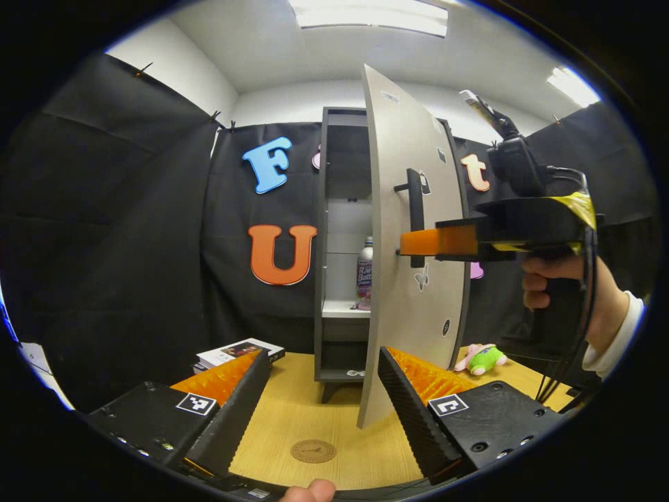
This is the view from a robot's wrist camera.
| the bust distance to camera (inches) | No bust visible. |
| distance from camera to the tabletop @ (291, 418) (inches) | 16 |
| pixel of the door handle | (416, 209) |
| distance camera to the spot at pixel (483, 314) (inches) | 35 |
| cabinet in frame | 1. |
